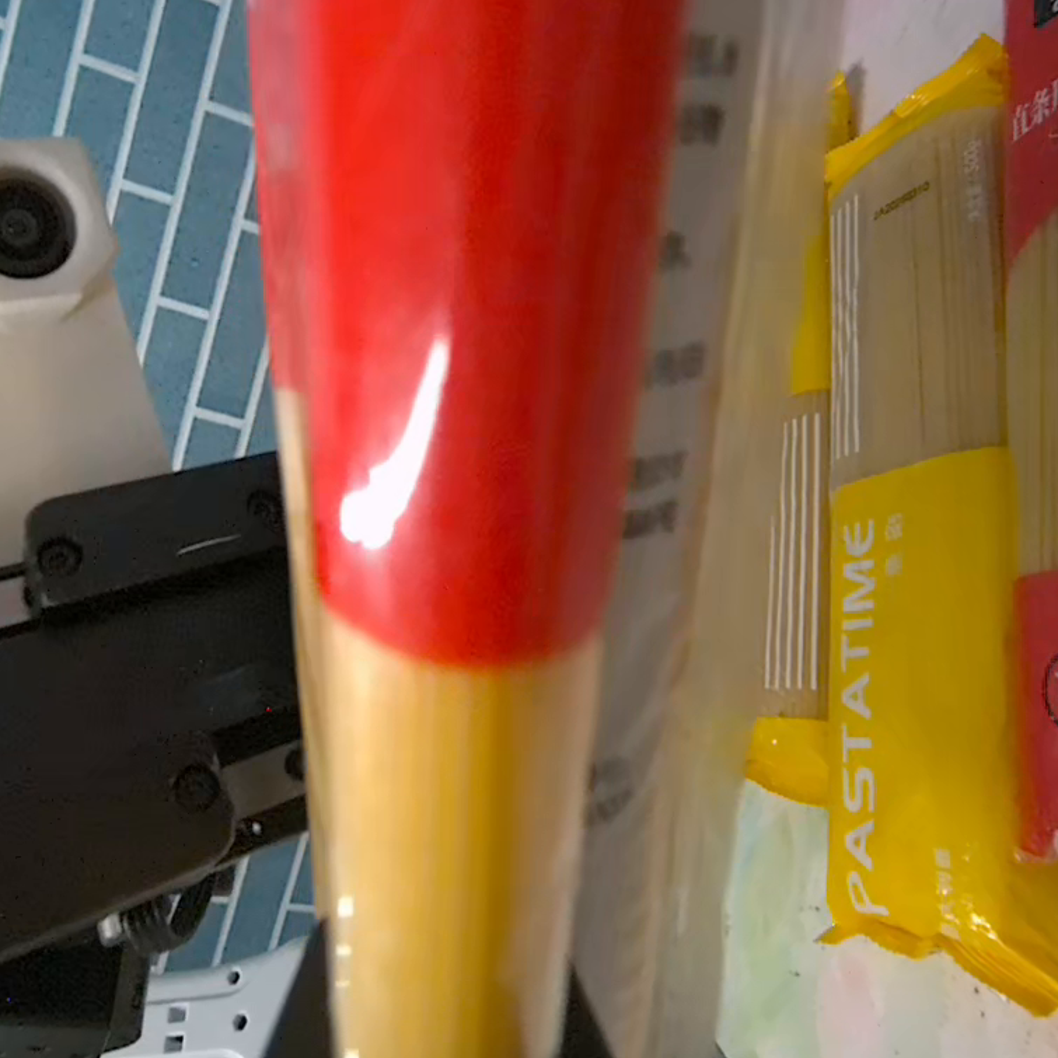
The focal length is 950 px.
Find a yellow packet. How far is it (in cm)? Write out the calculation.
Pixel: (917, 770)
Opposite edges: (854, 140), (921, 956)
Apparent size = √((921 - 854)² + (956 - 140)²) = 819 px
Actual size ≈ 29.3 cm
Distance = focal length · actual size / apparent size = 950 · 29.3 / 819 = 34.0 cm
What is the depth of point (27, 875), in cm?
13.6
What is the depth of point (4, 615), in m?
0.151
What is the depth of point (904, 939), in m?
0.306
